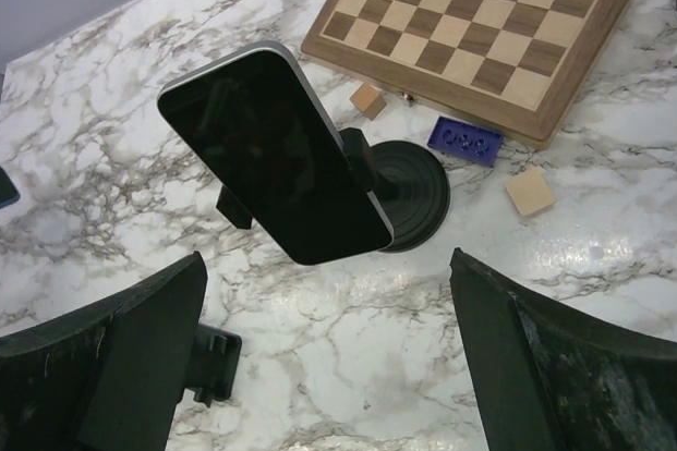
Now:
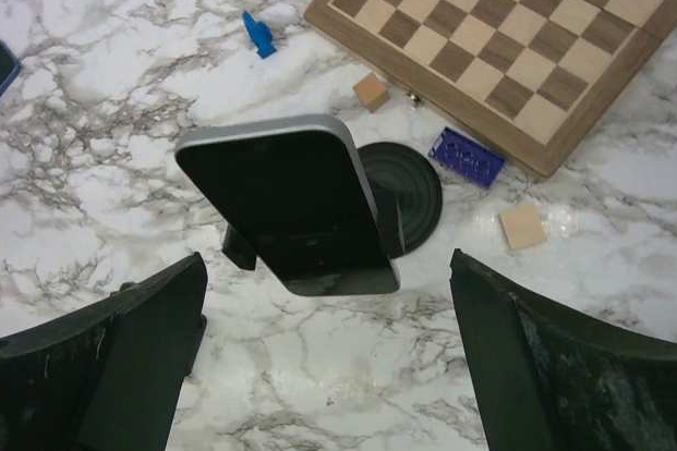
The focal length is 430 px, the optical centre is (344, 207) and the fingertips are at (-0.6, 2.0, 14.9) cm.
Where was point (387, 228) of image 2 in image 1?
[355, 158]
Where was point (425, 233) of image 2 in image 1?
[436, 219]
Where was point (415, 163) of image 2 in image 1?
[417, 155]
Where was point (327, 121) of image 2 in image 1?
[272, 44]
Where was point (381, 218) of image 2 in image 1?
[347, 149]
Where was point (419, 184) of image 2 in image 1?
[422, 172]
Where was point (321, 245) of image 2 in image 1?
[309, 200]
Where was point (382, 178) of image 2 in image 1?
[388, 172]
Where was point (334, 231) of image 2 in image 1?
[314, 181]
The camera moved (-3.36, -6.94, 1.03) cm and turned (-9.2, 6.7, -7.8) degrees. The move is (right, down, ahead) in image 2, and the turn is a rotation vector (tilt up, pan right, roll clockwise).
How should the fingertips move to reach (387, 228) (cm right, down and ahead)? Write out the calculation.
Match in image 1: (355, 158)
Lens distortion: small
Corrected for the turn = (355, 158) rotated by (9.2, -6.7, 7.8) degrees = (316, 85)
Shift in y = 85 − 228 = -143 px
Pixels from centre = 85 − 207 = -122 px
Depth = (focal length × move down − pixels from centre × move ahead) / shift = (430 × (-6.94) − (-122) × 1.03) / (-143) = (-2984.2 − (-125.66)) / (-143) = -2858.54 / (-143) = 20.0 cm
Right of the camera = (x − centre x) × depth / focal length = (387 − 344) × 20.0 / 430 = 2.0 cm
Down from the camera = (y − centre y) × depth / focal length = (228 − 207) × 20.0 / 430 = 1.0 cm
From the fingertips = (right, down, depth) − fingertips = (2.0, 1.0, 20.0) − (-0.6, 2.0, 14.9) = (2.6, -1.0, 5.1) cm
Between the fingers? no
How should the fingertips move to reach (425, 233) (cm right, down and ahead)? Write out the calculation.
Match in image 1: (436, 219)
Lens distortion: small
Corrected for the turn = (436, 219) rotated by (9.2, -6.7, 7.8) degrees = (387, 159)
Shift in y = 159 − 233 = -74 px
Pixels from centre = 159 − 207 = -48 px
Depth = (focal length × move down − pixels from centre × move ahead) / shift = (430 × (-6.94) − (-48) × 1.03) / (-74) = (-2984.2 − (-49.44)) / (-74) = -2934.76 / (-74) = 39.7 cm
Right of the camera = (x − centre x) × depth / focal length = (425 − 344) × 39.7 / 430 = 7.5 cm
Down from the camera = (y − centre y) × depth / focal length = (233 − 207) × 39.7 / 430 = 2.4 cm
From the fingertips = (right, down, depth) − fingertips = (7.5, 2.4, 39.7) − (-0.6, 2.0, 14.9) = (8.1, 0.4, 24.8) cm
Between the fingers? no
